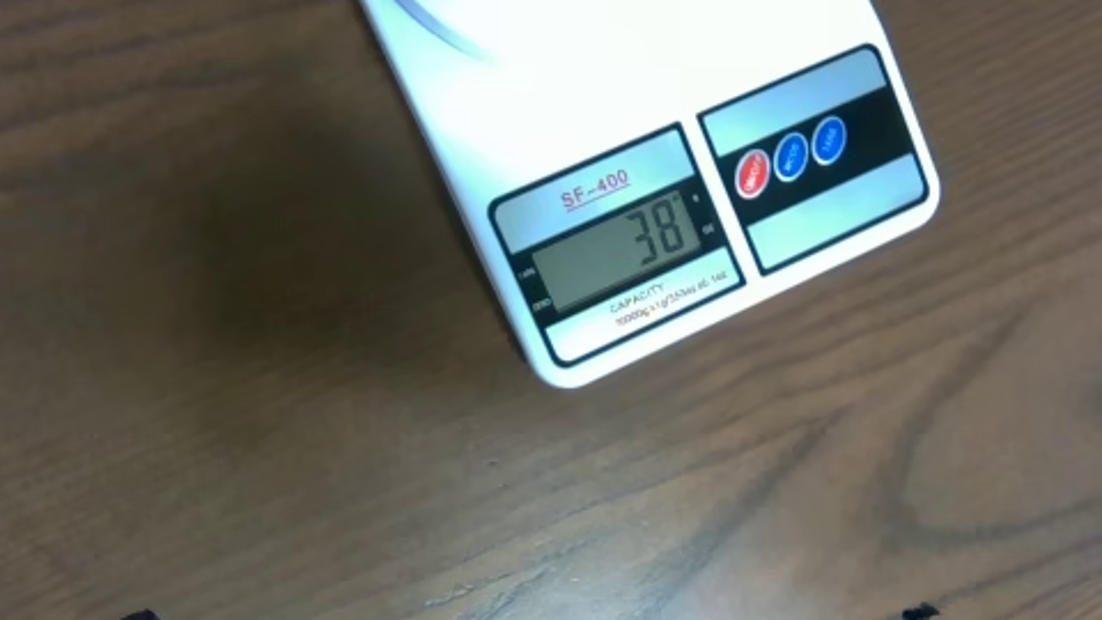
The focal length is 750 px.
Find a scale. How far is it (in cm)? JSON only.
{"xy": [676, 134], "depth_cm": 23.3}
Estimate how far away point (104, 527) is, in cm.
22.5
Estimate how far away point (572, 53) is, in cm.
22.9
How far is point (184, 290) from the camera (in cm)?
23.2
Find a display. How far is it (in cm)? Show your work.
Pixel: (643, 237)
Opposite edges: (545, 283), (689, 217)
Apparent span = √((689 - 545)² + (283 - 217)²) = 158 px
True span ≈ 5.1 cm
Depth = focal length · true span / apparent span = 750 · 5.1 / 158 = 24.2 cm
